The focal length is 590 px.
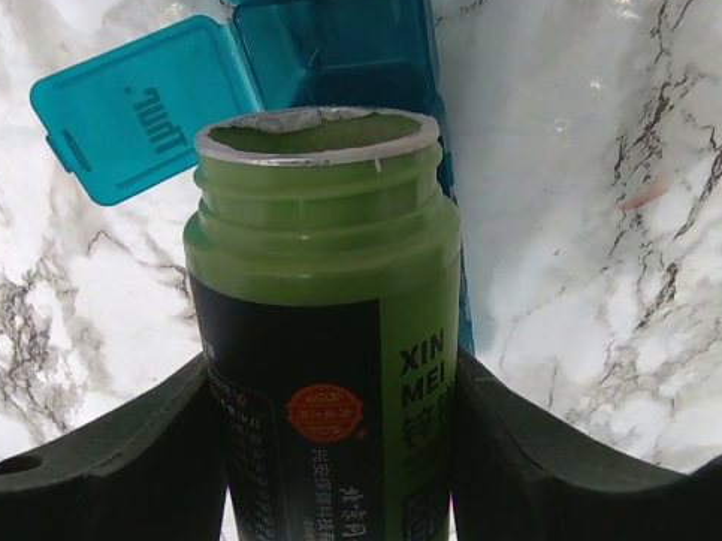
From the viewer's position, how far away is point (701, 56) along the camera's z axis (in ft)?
0.413

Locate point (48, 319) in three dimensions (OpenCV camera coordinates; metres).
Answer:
(-0.133, 0.021, 0.249)

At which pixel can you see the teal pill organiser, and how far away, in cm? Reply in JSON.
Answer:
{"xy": [334, 36], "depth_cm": 11.9}

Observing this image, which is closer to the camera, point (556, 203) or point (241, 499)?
point (241, 499)

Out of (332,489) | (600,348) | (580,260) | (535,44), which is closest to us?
(332,489)

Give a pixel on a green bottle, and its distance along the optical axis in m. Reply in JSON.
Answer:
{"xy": [319, 253], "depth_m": 0.086}

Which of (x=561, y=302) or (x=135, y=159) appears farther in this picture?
(x=561, y=302)

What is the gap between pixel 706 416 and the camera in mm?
217

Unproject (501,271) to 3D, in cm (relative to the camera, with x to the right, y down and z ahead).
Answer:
(4.4, 0.0, 18.2)

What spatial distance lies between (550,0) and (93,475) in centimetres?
12.1

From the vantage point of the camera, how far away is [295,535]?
10.9 cm

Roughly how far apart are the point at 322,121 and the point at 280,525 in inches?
3.05

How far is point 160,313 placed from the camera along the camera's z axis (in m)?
0.231

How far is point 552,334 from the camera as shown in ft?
0.654

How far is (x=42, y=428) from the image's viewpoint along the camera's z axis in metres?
0.333

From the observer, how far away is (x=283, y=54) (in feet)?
0.400

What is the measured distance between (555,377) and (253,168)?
16.8 cm

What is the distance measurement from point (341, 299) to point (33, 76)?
0.129m

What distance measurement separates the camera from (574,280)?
0.180m
